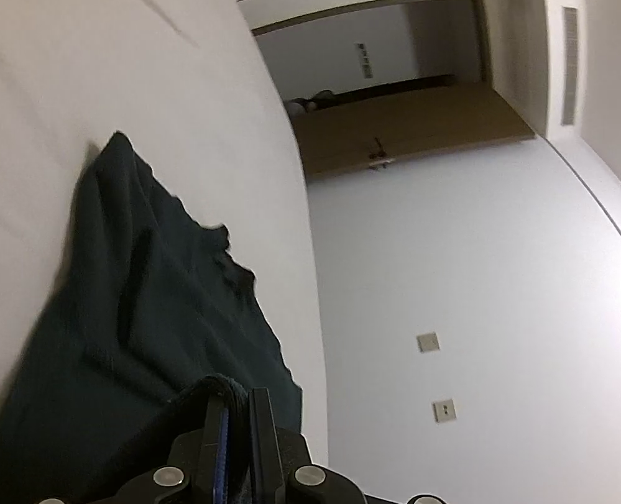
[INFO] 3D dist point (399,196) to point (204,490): 2.50 m
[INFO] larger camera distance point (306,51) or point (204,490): Point (306,51)
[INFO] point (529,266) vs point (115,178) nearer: Point (115,178)
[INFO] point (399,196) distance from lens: 2.45 m
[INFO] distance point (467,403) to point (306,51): 3.27 m
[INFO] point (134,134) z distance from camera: 0.28 m
